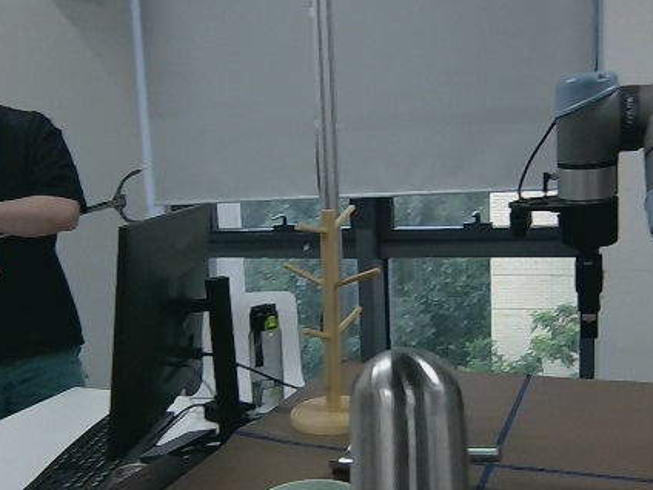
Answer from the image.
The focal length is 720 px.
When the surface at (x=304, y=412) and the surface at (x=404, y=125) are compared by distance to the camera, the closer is the surface at (x=304, y=412).
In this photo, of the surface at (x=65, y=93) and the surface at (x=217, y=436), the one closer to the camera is the surface at (x=217, y=436).
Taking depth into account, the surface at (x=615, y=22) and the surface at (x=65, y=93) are 1.84 m apart.
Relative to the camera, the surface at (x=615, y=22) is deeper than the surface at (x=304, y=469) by 1.24 m.
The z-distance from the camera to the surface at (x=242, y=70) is 2.73 m.
